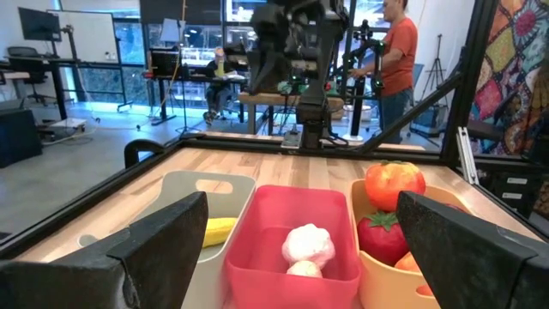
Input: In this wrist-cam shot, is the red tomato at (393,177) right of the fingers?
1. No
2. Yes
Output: 2
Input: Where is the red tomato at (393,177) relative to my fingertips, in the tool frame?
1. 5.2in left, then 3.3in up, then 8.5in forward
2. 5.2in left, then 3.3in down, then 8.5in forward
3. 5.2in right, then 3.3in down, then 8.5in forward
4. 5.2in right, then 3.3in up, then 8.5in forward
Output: 3
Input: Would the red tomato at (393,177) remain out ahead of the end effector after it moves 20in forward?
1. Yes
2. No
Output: 2
